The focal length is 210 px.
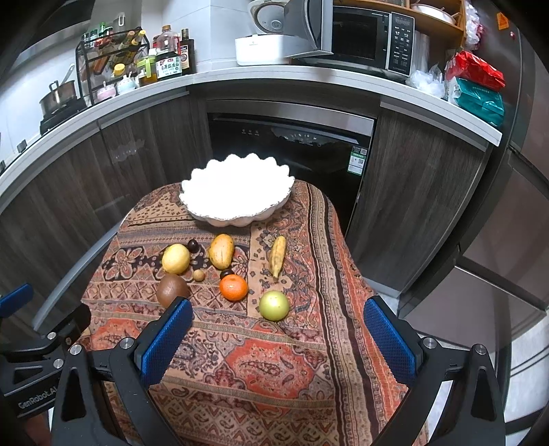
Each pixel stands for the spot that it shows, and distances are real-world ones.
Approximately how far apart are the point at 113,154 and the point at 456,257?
1058 millimetres

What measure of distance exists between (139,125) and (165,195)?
0.256 meters

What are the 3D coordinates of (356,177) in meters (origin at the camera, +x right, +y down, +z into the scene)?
(0.236, -0.174, 0.582)

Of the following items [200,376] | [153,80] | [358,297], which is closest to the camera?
[200,376]

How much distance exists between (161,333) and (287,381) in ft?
0.831

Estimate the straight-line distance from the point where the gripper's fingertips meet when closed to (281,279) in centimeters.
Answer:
26.1

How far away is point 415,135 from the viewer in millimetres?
406

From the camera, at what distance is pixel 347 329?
302 mm

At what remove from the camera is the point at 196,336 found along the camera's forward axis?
301mm

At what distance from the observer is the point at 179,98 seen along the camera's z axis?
0.580 meters

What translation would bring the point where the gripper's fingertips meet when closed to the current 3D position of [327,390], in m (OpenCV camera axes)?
(0.069, 0.177, 0.102)

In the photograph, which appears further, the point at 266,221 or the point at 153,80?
the point at 153,80

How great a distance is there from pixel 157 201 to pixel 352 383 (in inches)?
25.55

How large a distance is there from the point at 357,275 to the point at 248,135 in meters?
0.570

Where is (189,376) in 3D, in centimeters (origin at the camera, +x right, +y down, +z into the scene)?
(-13.3, 21.3, 25.2)

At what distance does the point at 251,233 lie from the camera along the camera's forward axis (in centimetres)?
47.0

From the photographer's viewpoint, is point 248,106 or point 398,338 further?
point 248,106

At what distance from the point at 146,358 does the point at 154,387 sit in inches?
11.48

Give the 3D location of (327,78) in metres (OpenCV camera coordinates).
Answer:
(0.125, -0.387, 0.404)

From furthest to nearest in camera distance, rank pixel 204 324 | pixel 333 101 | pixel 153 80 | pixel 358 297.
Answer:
pixel 153 80
pixel 333 101
pixel 358 297
pixel 204 324

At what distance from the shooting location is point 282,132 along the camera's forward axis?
1.983 feet

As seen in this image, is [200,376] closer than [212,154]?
Yes

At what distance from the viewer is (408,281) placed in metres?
0.729

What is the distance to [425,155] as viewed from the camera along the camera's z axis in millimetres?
423

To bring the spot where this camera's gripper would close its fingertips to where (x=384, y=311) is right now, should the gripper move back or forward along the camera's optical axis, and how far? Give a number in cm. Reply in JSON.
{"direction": "back", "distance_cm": 4.0}

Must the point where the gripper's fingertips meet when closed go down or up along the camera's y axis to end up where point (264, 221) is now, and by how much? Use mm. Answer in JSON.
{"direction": "up", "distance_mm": 71}

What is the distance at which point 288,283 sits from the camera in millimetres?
378
